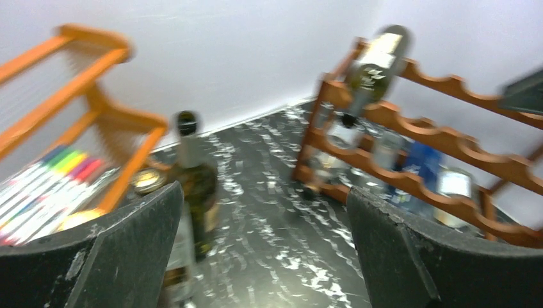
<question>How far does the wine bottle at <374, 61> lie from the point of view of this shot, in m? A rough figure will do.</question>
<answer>roughly 0.46 metres</answer>
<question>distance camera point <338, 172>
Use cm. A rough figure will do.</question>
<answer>roughly 67 centimetres</answer>
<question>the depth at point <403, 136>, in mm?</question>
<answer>roughly 763 millimetres</answer>
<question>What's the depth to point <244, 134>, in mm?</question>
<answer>roughly 737 millimetres</answer>
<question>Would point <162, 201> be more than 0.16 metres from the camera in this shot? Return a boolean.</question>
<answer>false</answer>
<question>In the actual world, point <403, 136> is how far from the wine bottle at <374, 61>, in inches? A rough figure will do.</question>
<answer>roughly 15 inches</answer>
